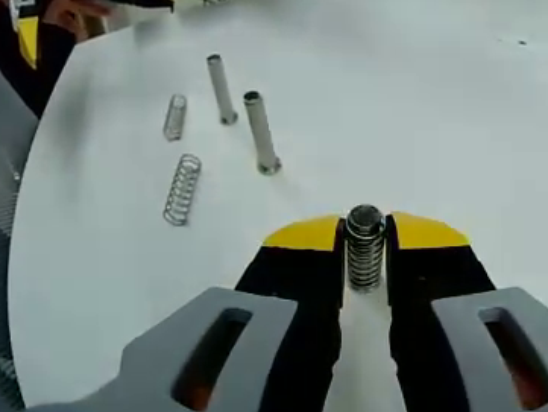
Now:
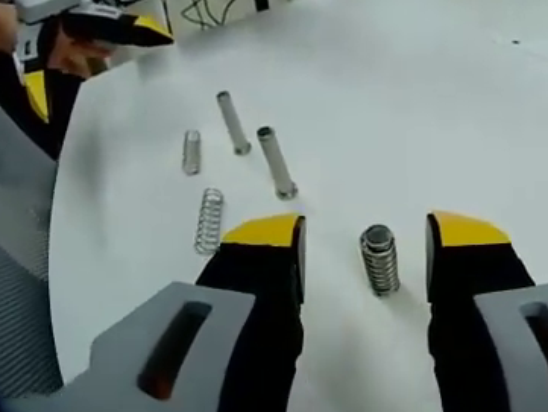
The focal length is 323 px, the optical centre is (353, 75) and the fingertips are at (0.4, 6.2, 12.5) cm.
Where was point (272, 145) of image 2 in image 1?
[259, 113]
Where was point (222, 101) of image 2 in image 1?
[212, 64]
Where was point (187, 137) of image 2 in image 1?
[173, 102]
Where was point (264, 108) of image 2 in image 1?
[258, 80]
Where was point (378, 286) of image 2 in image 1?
[358, 278]
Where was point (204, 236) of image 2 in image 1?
[174, 204]
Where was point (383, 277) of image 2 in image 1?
[366, 267]
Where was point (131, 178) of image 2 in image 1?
[113, 138]
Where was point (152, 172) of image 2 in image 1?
[135, 134]
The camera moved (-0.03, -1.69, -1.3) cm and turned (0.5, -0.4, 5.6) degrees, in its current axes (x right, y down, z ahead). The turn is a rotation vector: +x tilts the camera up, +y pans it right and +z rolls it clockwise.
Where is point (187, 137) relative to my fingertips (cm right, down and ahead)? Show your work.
In image 1: (173, 102)
Lens distortion: too large to triangulate
Depth ≈ 28.1 cm
Right of the camera ≈ -16.3 cm
Down from the camera ≈ 6.1 cm
From the fingertips = (right, down, depth) - fingertips = (-16.3, 6.1, 28.1) - (0.4, 6.2, 12.5) = (-16.7, -0.1, 15.6) cm
Between the fingers? no
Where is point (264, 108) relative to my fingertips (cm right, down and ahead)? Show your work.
In image 1: (258, 80)
Lens distortion: small
Corrected for the turn = (258, 80) rotated by (-0.5, 0.4, -5.6) degrees = (261, 92)
Disparity in y = 92 - 108 = -16 px
Pixels from centre = 92 - 75 = 17 px
Depth = (focal length × move down - pixels from centre × move ahead) / disparity = (323 × (-1.69) - 17 × (-1.3)) / (-16) = (-545.87 - (-22.1)) / (-16) = -523.77 / (-16) = 32.7 cm
Right of the camera ≈ -9.3 cm
Down from the camera ≈ 3.5 cm
From the fingertips = (right, down, depth) - fingertips = (-9.3, 3.5, 32.7) - (0.4, 6.2, 12.5) = (-9.7, -2.7, 20.2) cm
Between the fingers? no
